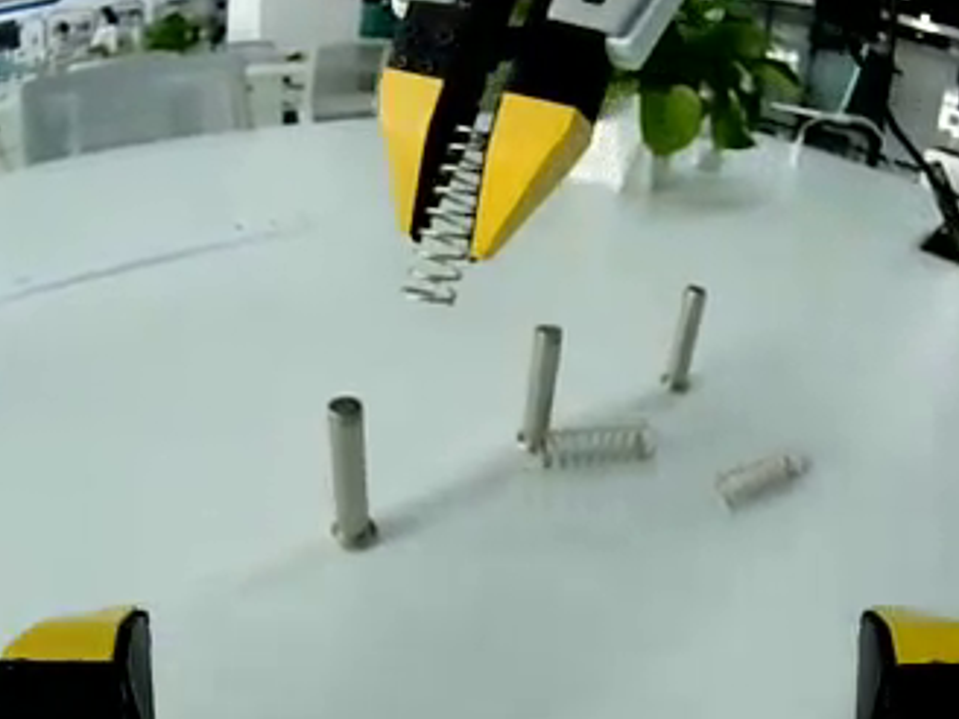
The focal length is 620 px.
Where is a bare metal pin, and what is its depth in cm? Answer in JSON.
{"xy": [358, 530], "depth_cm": 20.8}
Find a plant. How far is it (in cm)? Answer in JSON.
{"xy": [709, 71], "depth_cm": 63.1}
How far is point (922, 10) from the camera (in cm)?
399.7
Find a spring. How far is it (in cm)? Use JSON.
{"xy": [597, 445], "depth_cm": 26.8}
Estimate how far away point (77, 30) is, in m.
4.077
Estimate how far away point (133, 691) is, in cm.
7.6
